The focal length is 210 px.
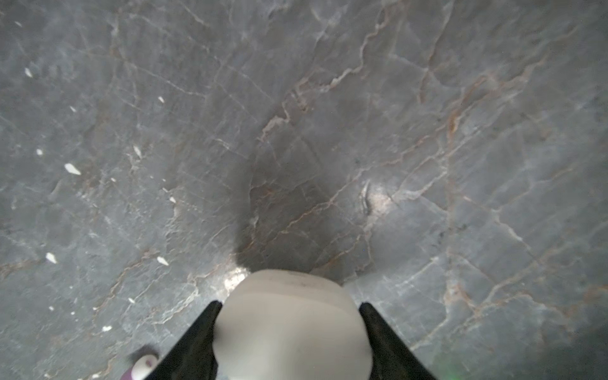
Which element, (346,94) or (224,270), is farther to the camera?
(224,270)

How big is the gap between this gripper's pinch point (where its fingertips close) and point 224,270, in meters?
0.040

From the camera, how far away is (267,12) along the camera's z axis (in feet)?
0.264

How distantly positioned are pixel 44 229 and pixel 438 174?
0.634 ft

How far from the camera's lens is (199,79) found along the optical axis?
0.087 m

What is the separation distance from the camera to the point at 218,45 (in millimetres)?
84

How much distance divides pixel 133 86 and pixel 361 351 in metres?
0.130

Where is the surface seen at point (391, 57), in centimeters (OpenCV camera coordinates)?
(3.9, -4.9, 8.4)

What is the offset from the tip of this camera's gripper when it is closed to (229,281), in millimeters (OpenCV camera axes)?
(-32, -5, 19)

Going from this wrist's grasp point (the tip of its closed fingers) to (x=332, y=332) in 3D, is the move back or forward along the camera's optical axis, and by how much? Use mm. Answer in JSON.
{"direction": "back", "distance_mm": 21}

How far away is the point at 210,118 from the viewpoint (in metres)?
0.091

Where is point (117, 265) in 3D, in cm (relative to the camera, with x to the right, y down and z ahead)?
(-9.2, 3.7, 11.2)

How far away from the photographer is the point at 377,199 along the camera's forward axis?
0.100 meters

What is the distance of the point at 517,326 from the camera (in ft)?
0.386

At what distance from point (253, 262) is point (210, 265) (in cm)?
2.2

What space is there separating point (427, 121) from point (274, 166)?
0.223 feet

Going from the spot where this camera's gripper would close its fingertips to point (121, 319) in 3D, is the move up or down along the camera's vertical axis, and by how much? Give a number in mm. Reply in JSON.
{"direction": "down", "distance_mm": 19}

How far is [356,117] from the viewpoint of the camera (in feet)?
0.295

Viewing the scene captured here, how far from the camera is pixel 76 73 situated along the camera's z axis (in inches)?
3.45

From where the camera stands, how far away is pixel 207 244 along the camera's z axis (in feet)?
0.353

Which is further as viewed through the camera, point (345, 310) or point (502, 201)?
point (502, 201)

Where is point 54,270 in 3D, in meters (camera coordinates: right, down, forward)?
(-0.127, 0.040, 0.114)

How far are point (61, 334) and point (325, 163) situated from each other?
181mm

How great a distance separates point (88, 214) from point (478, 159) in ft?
0.604
